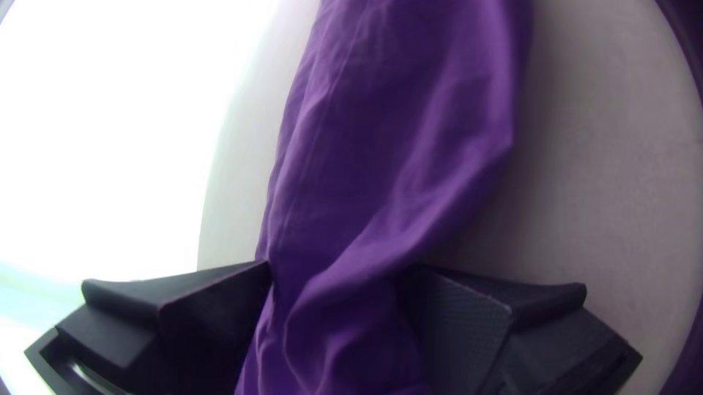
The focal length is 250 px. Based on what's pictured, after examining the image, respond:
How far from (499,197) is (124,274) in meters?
0.58

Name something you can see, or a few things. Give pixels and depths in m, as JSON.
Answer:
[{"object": "shirt", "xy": [395, 146], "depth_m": 0.086}]

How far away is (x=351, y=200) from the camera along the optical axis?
9.1 centimetres

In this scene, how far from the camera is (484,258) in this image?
0.06 m

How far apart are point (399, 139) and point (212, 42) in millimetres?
393

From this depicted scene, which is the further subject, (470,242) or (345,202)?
(345,202)

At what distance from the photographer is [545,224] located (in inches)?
2.09

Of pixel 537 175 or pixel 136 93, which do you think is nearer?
pixel 537 175

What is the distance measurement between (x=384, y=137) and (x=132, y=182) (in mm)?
508

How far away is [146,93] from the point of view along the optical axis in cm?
37.9

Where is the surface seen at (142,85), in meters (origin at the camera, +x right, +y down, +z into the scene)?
(-0.396, -0.243, 0.369)

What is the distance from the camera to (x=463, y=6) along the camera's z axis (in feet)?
0.23

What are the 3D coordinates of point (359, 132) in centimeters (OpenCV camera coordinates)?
(1.0, -2.6, 9.0)

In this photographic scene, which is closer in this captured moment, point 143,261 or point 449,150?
point 449,150

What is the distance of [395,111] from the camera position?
86mm

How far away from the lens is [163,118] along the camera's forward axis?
0.41 m

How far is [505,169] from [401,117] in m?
0.04

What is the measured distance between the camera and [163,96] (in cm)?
40.4
